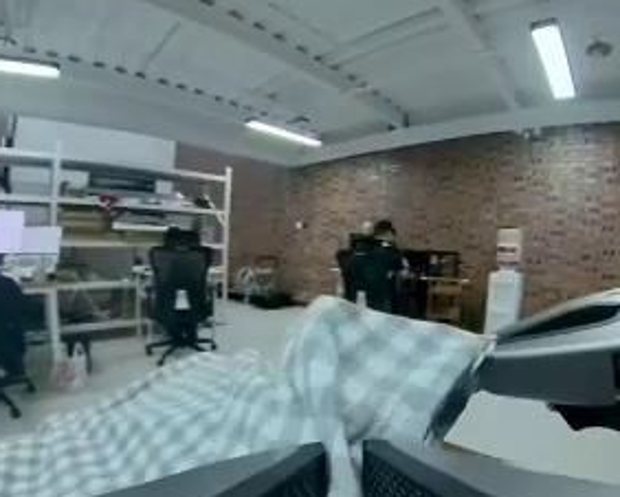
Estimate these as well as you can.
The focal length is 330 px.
- hey which is further back, pixel column 174, row 177 or pixel column 278, row 67
Answer in a sentence.
- That's pixel column 174, row 177.
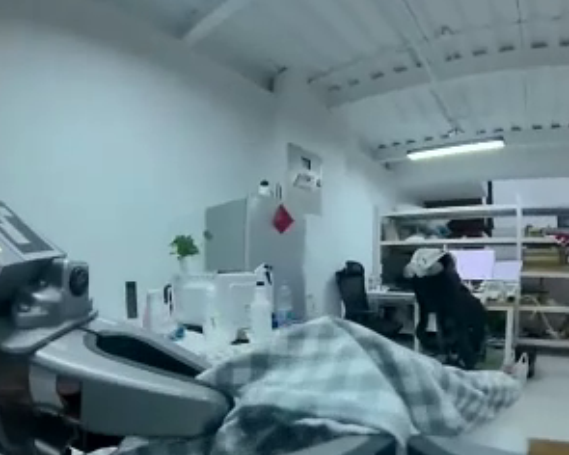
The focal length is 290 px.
- hey which is further back, pixel column 554, row 384 or pixel column 562, row 120
Answer in a sentence.
- That's pixel column 562, row 120.
